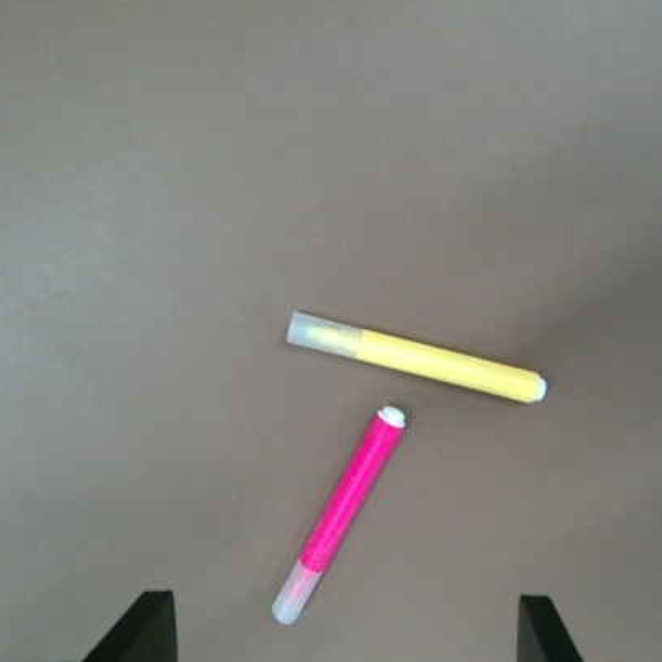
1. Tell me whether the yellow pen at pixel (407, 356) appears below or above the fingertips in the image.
above
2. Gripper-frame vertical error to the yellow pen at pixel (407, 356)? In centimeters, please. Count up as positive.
5.5
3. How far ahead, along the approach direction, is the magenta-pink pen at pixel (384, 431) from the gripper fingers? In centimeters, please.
16.7
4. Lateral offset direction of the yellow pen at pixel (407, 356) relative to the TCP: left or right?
right
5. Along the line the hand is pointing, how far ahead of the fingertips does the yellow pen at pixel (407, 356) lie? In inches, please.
6.4
